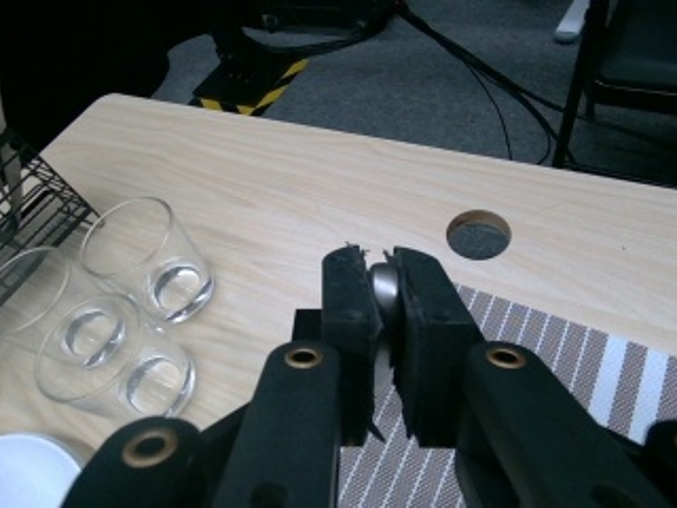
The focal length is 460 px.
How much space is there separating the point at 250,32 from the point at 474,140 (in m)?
1.101

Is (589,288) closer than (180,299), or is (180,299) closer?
(589,288)

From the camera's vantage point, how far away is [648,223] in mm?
342

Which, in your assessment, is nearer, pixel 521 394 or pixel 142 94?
pixel 521 394

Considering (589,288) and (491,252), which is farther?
(491,252)

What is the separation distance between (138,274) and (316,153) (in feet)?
0.727

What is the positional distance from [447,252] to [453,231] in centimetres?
2.4

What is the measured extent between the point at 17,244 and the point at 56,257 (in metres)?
0.133

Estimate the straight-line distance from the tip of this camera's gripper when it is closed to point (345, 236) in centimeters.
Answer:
28.7

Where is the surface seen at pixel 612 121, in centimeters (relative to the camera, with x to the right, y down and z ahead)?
(73.7, -35.6, 123.2)

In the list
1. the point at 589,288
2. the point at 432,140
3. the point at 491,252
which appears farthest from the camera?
the point at 432,140

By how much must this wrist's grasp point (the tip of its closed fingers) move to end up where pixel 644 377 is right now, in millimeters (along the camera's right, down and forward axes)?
(181, 68, 170)

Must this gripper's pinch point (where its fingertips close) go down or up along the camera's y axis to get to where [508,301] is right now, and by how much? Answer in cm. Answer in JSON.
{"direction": "down", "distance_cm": 2.6}

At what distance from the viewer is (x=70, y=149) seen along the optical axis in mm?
571

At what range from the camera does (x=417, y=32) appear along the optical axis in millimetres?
1673

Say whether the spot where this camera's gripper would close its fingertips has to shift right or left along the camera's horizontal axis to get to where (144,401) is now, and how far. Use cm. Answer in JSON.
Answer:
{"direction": "left", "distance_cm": 14.4}

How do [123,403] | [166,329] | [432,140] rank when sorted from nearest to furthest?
[123,403] → [166,329] → [432,140]

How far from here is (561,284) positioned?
0.329 metres

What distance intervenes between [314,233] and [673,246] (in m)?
0.273

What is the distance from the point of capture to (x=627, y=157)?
3.801 ft

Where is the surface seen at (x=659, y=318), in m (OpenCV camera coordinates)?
(0.211, 0.042, 0.301)

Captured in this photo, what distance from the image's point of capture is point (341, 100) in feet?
5.041

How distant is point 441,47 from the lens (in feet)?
5.208

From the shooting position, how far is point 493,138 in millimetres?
1296

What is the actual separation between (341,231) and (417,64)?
1.349 m

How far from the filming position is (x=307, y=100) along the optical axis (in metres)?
1.576

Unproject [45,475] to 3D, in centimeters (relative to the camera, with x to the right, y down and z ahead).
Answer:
(-20.5, 15.5, 31.6)
